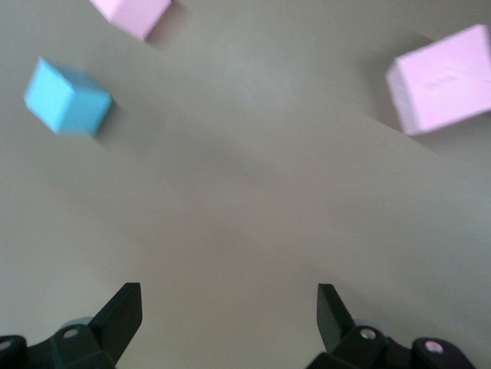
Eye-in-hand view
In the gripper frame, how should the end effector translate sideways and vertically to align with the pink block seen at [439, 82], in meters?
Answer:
0.16 right, then 0.14 up
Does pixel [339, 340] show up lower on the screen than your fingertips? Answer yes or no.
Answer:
yes
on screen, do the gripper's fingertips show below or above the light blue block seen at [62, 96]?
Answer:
below
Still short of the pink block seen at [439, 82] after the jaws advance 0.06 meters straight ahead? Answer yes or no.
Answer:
yes
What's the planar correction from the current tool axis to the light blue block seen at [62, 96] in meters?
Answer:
0.21 left, then 0.15 up
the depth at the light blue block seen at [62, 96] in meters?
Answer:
0.34
